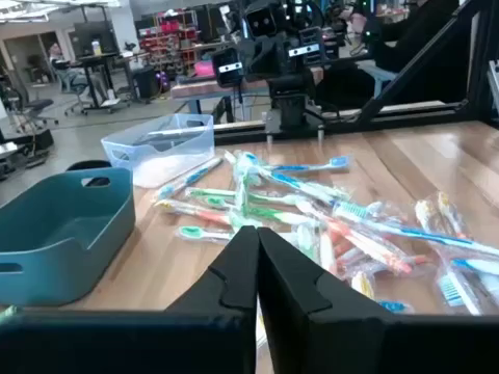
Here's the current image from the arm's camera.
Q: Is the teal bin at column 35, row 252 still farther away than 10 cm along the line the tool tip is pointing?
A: yes
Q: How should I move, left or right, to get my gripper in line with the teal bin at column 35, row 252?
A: Should be left.
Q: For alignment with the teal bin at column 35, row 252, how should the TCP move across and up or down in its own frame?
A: It's 18.6 cm to the left and 10.4 cm down in the gripper's frame.
